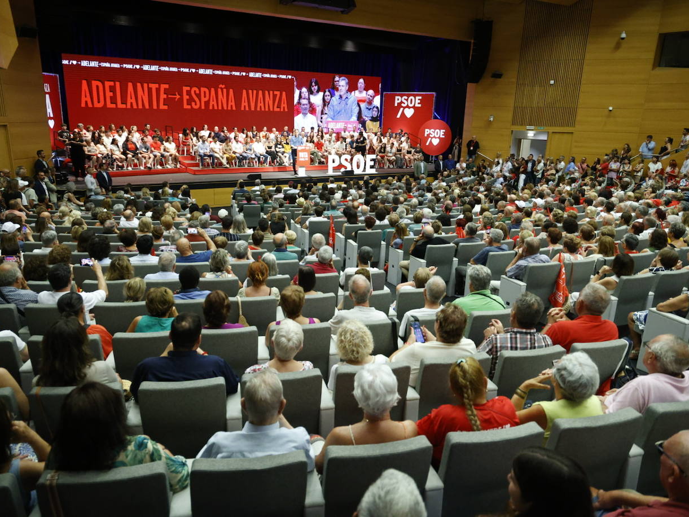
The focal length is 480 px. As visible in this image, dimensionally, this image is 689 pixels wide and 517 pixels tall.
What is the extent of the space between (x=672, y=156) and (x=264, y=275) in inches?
573

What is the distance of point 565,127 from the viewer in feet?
54.2

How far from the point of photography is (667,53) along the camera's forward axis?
14.6 m

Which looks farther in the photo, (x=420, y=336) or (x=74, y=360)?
(x=420, y=336)

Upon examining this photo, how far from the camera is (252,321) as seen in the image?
398cm

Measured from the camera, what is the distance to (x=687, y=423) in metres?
2.28

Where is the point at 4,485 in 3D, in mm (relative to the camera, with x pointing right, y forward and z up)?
(-1136, 1558, -760)

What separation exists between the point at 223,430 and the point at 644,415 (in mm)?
2104

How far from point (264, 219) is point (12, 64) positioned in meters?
9.33

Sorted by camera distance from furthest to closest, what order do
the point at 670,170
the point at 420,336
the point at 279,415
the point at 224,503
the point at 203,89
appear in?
the point at 203,89 → the point at 670,170 → the point at 420,336 → the point at 279,415 → the point at 224,503

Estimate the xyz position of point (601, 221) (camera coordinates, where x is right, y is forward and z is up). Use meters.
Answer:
(3.90, 7.38, 0.56)

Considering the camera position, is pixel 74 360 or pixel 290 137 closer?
pixel 74 360

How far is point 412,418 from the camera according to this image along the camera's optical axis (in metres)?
2.75

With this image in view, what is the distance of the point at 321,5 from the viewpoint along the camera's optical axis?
13236mm

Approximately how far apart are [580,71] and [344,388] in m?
17.0

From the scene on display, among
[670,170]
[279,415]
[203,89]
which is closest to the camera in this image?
[279,415]

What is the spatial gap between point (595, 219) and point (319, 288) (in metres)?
4.82

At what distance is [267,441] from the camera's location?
2004mm

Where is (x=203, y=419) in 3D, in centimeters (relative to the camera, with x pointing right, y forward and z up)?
(-72, 243, -83)

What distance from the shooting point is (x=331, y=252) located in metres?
4.84

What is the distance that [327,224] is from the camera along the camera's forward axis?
7819mm

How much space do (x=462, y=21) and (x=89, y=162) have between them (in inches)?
518
